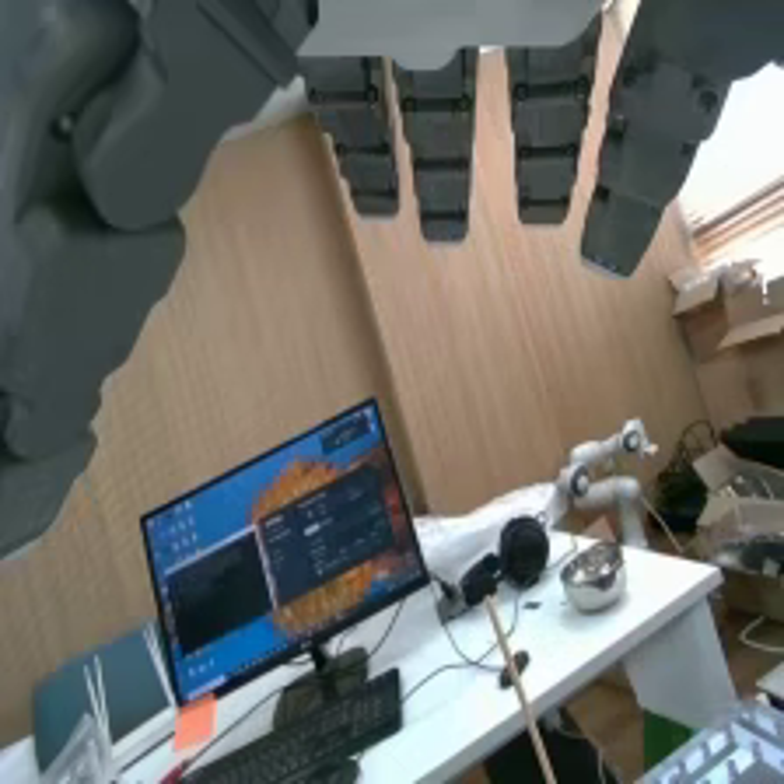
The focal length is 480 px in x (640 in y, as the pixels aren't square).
1. how far is it the monitor @ (260, 565) to the metal bowl @ (593, 582)
Reply in plain English.
25.8 inches
2. What's the actual width across the metal bowl @ (593, 582)? Reply in plain English.
Around 4.0 inches across.
3. Which of the metal bowl @ (593, 582) and the monitor @ (260, 565) is at the front, depth-wise? Reply in plain English.
Should be the metal bowl.
4. What's the biggest dimension of the monitor @ (260, 565)? Reply in plain English.
About 21.0 inches, I think.
